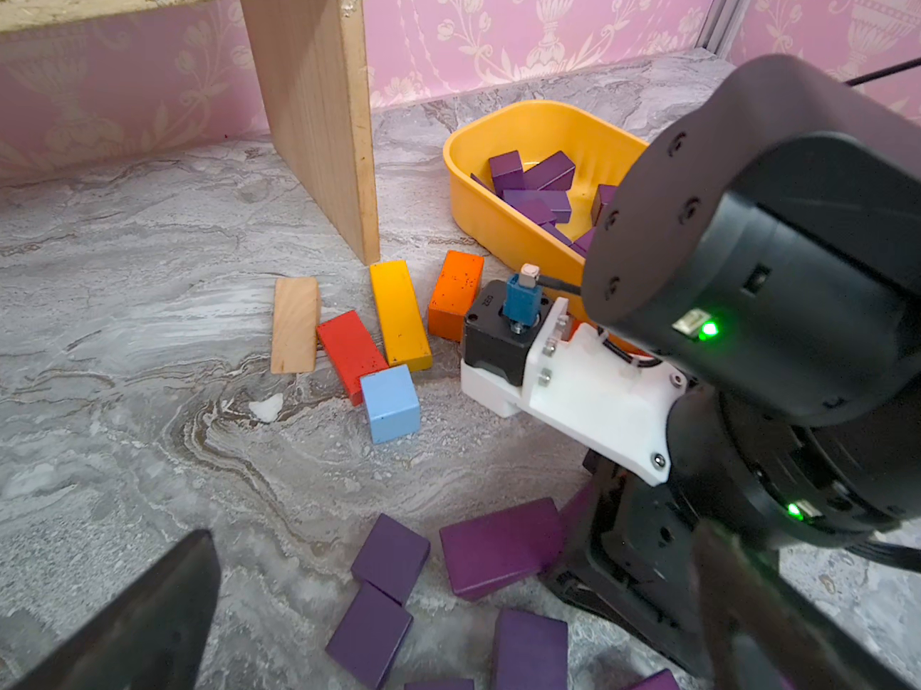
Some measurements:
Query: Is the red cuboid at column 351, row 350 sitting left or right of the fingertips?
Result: left
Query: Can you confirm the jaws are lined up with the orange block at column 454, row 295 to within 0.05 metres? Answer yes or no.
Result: No.
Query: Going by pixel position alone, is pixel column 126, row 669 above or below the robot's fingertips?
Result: Below.
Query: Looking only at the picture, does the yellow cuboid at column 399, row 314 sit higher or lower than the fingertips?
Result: Higher.
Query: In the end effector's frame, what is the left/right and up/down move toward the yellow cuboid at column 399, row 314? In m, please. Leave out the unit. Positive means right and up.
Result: (-0.041, -0.093)
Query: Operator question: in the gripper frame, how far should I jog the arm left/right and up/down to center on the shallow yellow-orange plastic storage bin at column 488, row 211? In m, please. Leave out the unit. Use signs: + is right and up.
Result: (0.025, -0.039)
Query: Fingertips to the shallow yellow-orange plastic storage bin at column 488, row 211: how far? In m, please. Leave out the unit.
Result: 0.295
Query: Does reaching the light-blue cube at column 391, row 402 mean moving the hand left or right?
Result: left
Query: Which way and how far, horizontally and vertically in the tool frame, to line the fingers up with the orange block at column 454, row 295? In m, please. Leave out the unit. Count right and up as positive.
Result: (-0.001, -0.079)
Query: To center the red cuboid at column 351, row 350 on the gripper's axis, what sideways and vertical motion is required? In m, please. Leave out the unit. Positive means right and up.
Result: (-0.071, -0.102)
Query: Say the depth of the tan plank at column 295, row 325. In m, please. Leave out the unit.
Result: 0.337
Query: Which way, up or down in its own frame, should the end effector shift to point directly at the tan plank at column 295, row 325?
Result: down
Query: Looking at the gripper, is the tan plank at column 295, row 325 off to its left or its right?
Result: left
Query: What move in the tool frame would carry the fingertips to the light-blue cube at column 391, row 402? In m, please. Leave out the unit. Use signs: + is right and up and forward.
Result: (-0.039, -0.104, 0.160)
